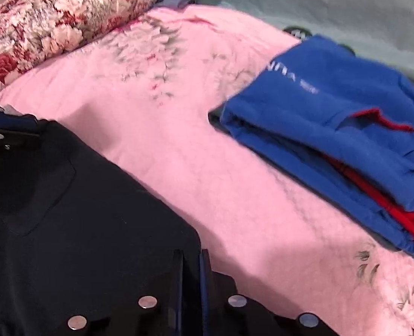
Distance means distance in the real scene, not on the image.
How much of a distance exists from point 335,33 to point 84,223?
44.7 cm

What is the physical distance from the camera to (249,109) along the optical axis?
0.560 feet

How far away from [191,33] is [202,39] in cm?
3.8

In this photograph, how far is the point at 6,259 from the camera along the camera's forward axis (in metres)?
0.125

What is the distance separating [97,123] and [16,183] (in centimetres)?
10.8

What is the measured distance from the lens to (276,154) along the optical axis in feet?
0.597

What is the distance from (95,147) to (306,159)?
7.47 inches

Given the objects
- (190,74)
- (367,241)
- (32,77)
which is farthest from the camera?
(32,77)

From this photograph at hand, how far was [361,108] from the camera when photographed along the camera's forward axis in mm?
146

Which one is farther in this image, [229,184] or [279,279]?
[229,184]

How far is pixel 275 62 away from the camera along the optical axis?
0.190 m

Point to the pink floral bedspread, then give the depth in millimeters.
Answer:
(195, 148), 205 millimeters

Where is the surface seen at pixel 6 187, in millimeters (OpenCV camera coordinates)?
(-200, 11, 168)

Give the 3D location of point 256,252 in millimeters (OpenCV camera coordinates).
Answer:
(34, 57, 148)

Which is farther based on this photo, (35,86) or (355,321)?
(35,86)

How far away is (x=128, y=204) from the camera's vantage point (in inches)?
6.29

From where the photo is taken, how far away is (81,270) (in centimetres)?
13.0

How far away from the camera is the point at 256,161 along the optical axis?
0.195 metres
